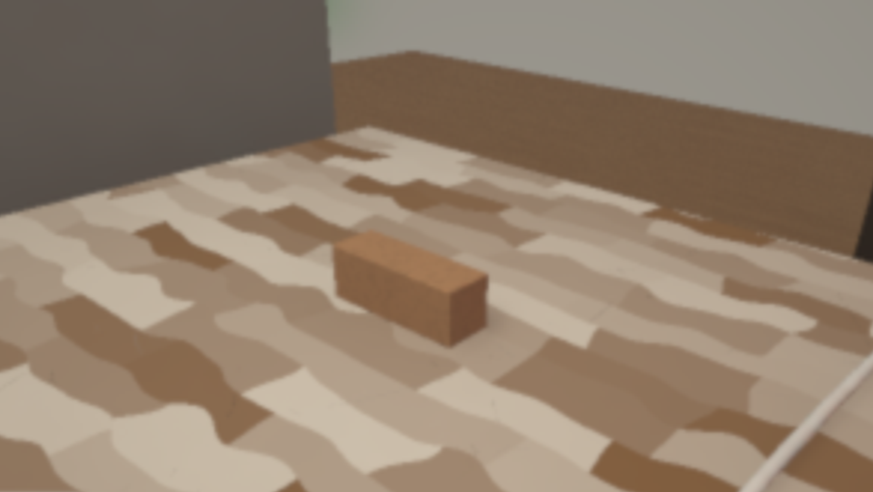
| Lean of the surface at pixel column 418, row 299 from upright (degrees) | 1° |
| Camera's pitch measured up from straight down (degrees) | 66° |
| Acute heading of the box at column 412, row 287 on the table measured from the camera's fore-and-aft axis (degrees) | 47° |
